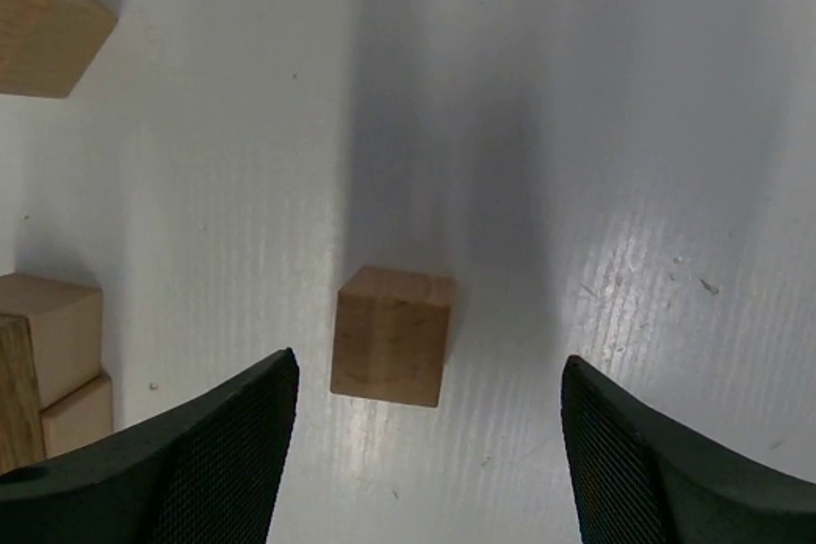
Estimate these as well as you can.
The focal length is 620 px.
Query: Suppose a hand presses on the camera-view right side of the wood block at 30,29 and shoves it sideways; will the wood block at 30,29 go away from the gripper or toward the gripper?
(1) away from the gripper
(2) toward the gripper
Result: (1) away from the gripper
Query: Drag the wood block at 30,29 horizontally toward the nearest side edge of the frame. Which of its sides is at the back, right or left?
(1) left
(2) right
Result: (2) right
